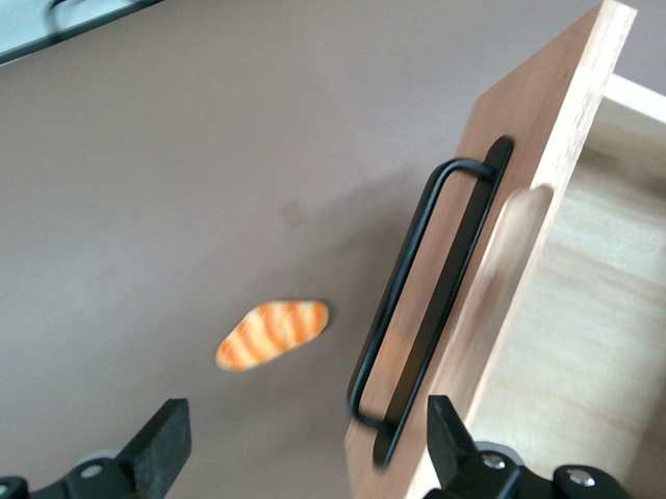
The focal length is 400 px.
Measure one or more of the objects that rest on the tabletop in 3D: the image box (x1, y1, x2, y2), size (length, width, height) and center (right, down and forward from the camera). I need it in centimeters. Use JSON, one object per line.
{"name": "orange striped bread", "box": [215, 301, 329, 371], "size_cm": [13.5, 5.8, 3.2], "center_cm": [-7.2, 9.2, 46.3]}

